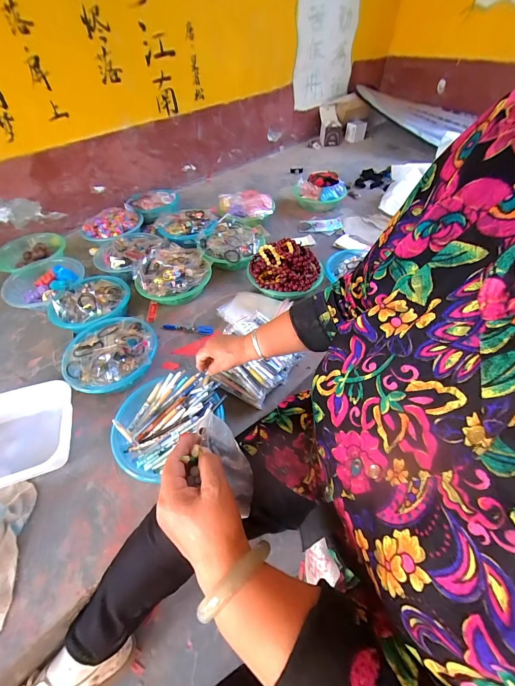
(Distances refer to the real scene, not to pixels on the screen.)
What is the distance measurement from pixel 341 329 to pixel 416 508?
0.504 feet

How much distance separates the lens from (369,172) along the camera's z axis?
5.197 feet

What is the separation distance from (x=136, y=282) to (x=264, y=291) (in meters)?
0.397

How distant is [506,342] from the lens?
0.499 feet

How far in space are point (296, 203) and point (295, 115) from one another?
0.926 meters

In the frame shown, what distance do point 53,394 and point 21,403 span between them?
65 millimetres

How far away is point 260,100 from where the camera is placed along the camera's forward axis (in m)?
1.539

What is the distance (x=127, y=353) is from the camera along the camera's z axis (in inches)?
27.65

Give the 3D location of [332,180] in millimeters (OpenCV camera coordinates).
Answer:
(318, -703, 1253)

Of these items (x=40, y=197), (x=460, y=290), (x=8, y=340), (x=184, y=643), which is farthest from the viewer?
(x=40, y=197)

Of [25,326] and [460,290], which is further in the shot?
[25,326]

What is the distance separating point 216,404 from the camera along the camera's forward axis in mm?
614

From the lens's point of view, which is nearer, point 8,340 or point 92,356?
point 92,356

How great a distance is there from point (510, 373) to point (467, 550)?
0.109 m

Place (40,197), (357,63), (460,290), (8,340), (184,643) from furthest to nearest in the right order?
(357,63) > (40,197) > (8,340) > (184,643) > (460,290)

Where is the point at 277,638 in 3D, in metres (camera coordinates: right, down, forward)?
(0.013, 0.209, 0.214)

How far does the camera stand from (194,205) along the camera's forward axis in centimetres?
139.5

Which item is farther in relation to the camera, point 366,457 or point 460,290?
point 366,457

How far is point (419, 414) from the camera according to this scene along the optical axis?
0.211 meters

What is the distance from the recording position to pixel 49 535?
1.817ft

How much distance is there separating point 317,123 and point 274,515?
246.5 centimetres

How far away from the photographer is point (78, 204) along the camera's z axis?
4.231 ft

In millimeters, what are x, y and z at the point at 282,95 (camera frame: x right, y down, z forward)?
(134, -1394, 1619)
